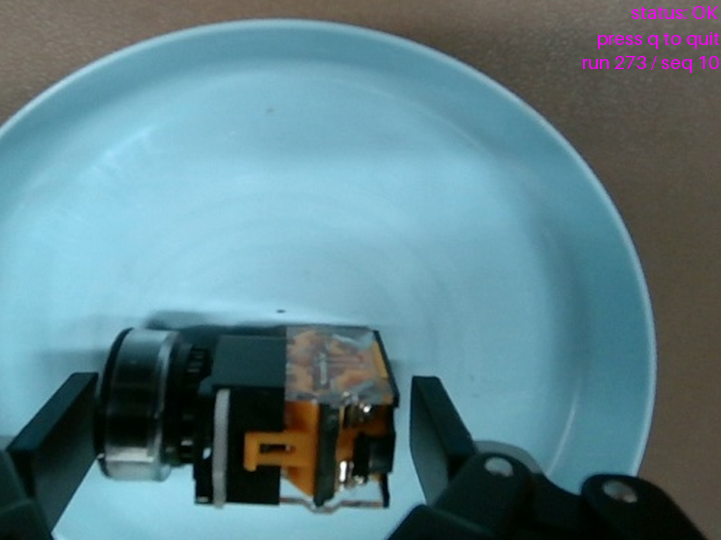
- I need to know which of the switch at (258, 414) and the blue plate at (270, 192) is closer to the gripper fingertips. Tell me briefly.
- I'd say the switch.
